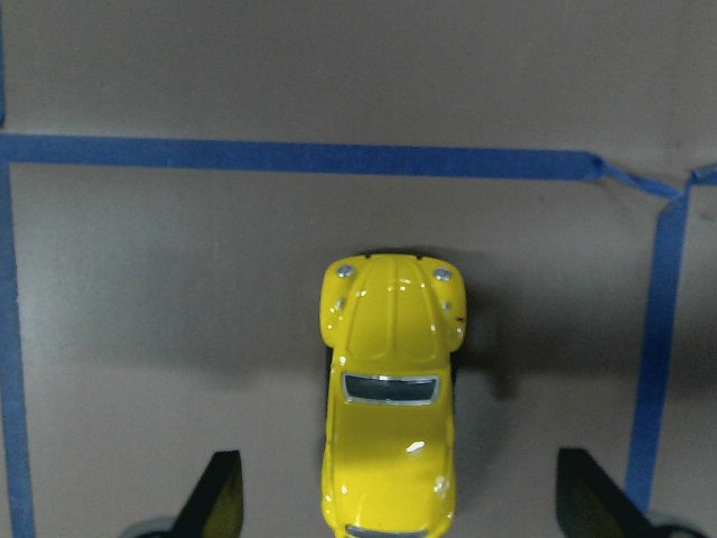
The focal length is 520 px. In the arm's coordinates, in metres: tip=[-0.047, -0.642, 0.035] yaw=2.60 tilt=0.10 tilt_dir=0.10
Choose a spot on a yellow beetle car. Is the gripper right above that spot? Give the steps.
Yellow beetle car: at (389, 393)
Spot straight below the gripper: (401, 457)
Offset right in the image: about -0.004 m
Offset up in the image: about 0.019 m
Image right, in the arm's axes = (cos(yaw), sin(yaw)) = (cos(2.60), sin(2.60)) = (-0.857, 0.516)
Image up, in the arm's axes = (-sin(yaw), cos(yaw)) = (-0.516, -0.857)
Move = offset right * image right + offset up * image up = -0.004 * (-0.857, 0.516) + 0.019 * (-0.516, -0.857) = (-0.006, -0.018) m
Target = tip + move = (-0.047, -0.642) + (-0.006, -0.018) = (-0.053, -0.660) m
Distance to move = sqrt((-0.006)^2 + (-0.018)^2) = 0.019 m
Lined up (within 0.02 m)? 0.019 < 0.02, so yes
